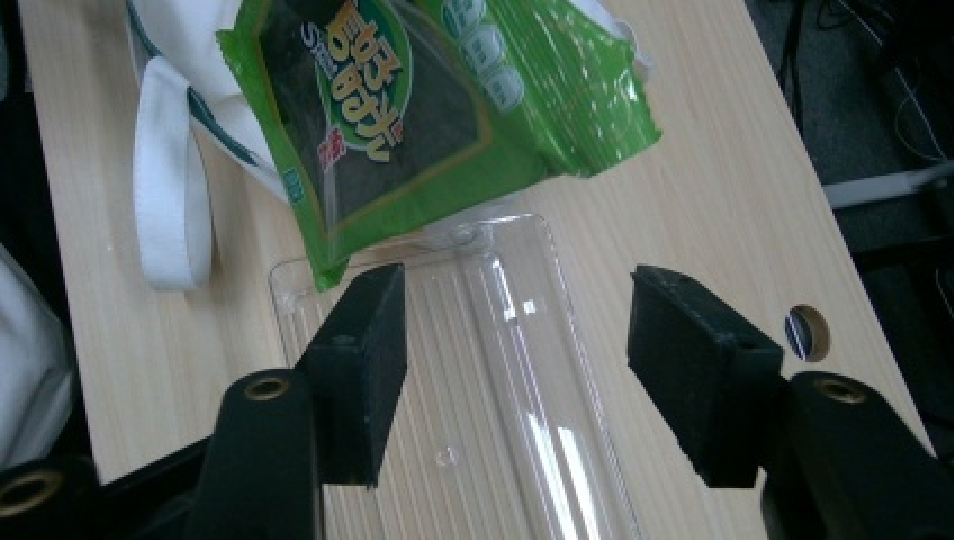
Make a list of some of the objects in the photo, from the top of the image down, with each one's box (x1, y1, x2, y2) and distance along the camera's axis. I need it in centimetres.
green snack bag: [218, 0, 659, 290]; 14.3 cm
white fabric bag: [128, 0, 286, 290]; 30.1 cm
clear plastic tray: [270, 216, 639, 540]; 32.8 cm

